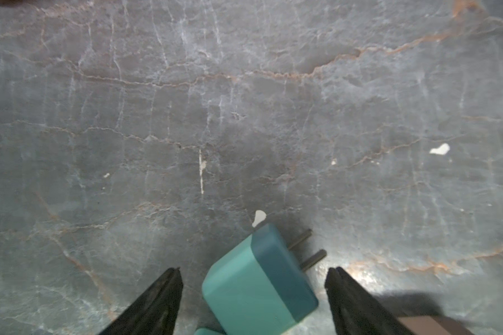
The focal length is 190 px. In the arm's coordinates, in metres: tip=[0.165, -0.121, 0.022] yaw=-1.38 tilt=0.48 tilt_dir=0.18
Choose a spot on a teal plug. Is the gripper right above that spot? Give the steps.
Teal plug: pixel (248, 296)
Spot straight below the gripper: (253, 275)
Offset right in the image ≈ -0.002 m
Offset up in the image ≈ -0.008 m
Image right, in the arm's axes = (cos(yaw), sin(yaw)) = (cos(-1.38), sin(-1.38)) = (0.190, -0.982)
Image up, in the arm's axes = (-sin(yaw), cos(yaw)) = (0.982, 0.190)
Move = offset right × image right + offset up × image up = -0.002 × (0.190, -0.982) + (-0.008) × (0.982, 0.190) = (-0.008, 0.000) m
Goal = tip + move = (0.165, -0.121) + (-0.008, 0.000) = (0.157, -0.121) m
Distance to move = √((-0.008)² + 0.000²) = 0.008 m
Lined up (within 0.02 m)? 0.008 < 0.02, so yes
